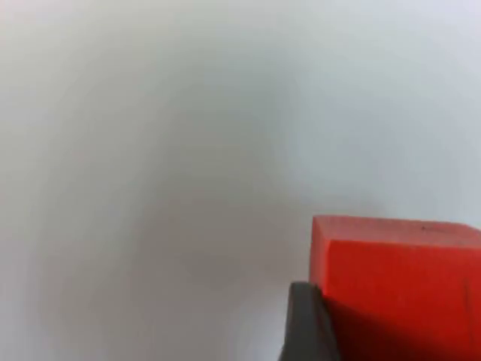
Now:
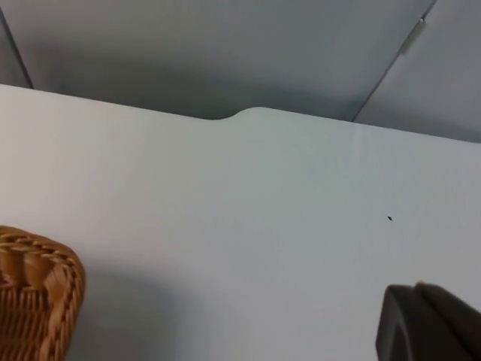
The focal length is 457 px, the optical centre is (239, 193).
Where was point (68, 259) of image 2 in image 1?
out of view
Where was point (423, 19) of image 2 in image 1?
out of view
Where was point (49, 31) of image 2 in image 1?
out of view
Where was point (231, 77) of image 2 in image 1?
out of view
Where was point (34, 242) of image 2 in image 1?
out of view
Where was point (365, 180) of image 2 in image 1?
out of view
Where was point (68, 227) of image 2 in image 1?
out of view
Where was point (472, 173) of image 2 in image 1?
out of view
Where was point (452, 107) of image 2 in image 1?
out of view
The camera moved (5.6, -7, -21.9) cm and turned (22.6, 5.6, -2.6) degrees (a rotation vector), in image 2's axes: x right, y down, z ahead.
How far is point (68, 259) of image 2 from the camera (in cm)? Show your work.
Same point in image 1: out of view, so can't triangulate
Depth by eye ≈ 36.2 cm
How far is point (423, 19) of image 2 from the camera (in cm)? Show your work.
Same point in image 1: out of view, so can't triangulate
Depth by eye ≈ 44.8 cm
